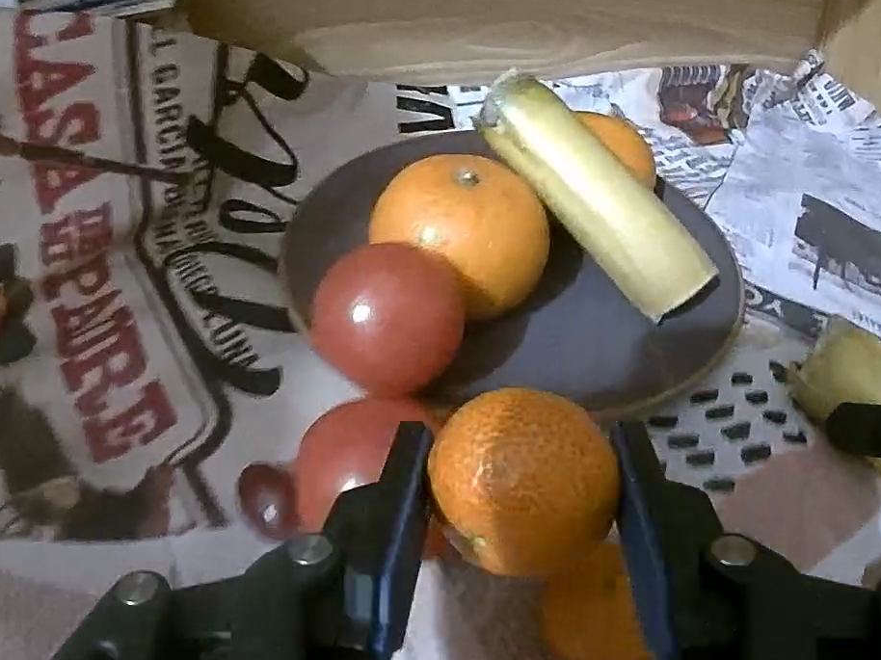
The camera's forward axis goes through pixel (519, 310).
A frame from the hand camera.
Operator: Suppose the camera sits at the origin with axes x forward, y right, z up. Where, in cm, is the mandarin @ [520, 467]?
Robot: [9.3, 0.0, -2.9]
